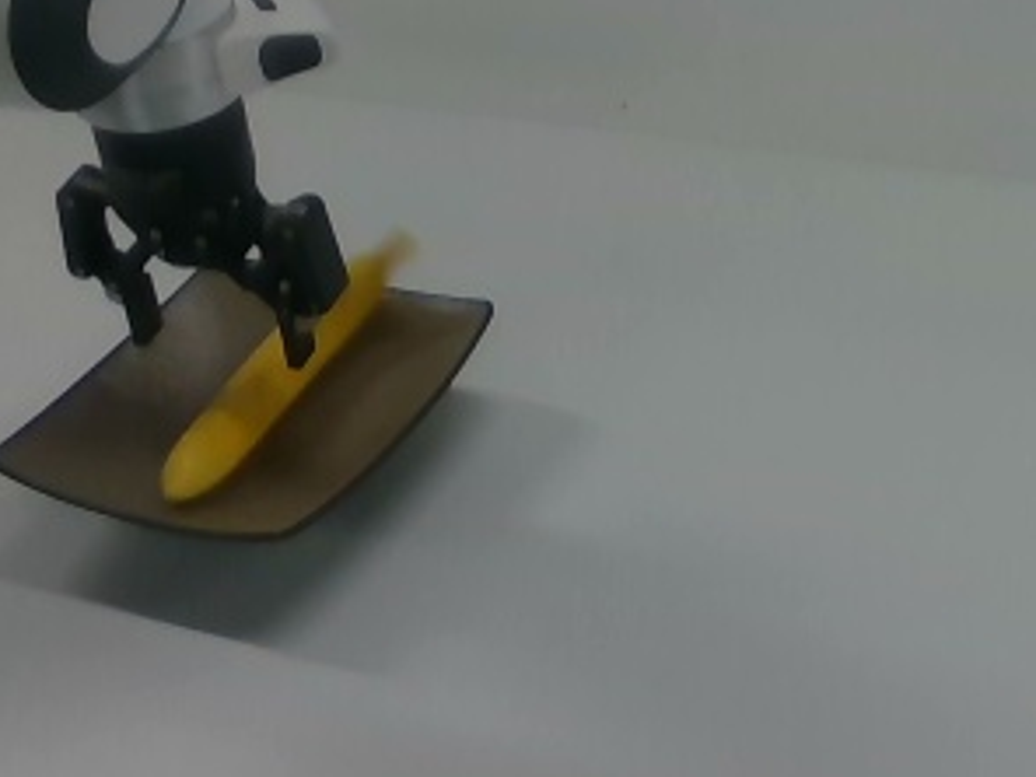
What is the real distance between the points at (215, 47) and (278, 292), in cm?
14.9
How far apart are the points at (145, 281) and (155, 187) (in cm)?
12.0
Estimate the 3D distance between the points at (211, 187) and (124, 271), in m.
0.103
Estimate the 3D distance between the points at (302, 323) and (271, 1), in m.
0.176
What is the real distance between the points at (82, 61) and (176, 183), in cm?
15.4
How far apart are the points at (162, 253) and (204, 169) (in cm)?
8.3
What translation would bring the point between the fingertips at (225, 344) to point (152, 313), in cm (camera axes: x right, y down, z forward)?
-4.2, -1.7, 0.7
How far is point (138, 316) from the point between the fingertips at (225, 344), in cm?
4.9
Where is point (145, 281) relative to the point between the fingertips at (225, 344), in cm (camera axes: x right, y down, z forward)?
-4.3, -3.5, -0.5
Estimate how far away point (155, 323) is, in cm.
117.9
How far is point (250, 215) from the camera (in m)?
1.092
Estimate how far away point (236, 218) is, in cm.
109.1
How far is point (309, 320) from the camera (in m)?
1.138
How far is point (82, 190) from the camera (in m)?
1.117
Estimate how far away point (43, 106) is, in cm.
92.3
